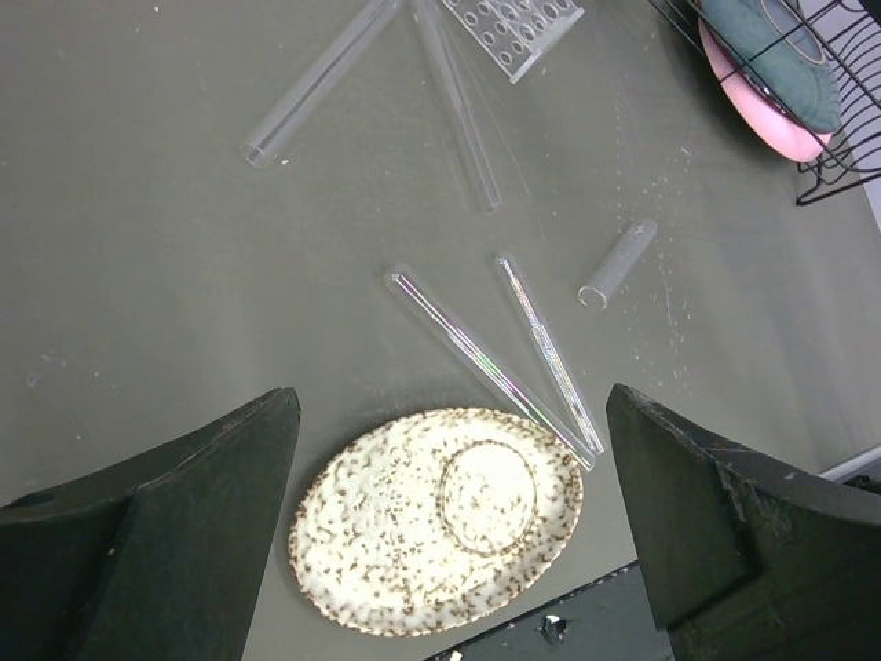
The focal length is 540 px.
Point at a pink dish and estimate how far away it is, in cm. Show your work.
Pixel: (763, 109)
Edge pixels: (709, 62), (817, 155)
Apparent size = sqrt((817 - 709)**2 + (155 - 62)**2) = 143 px
Actual size ~ 14.2 cm
Depth = focal length * actual size / apparent size = 540 * 14.2 / 143 = 53.6 cm
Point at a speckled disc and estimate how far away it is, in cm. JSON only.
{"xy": [441, 518], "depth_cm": 29.9}
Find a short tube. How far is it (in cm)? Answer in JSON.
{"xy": [616, 262], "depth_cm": 41.8}
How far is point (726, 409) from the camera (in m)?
0.438
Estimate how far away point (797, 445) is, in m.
0.473
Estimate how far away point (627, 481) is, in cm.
13.2
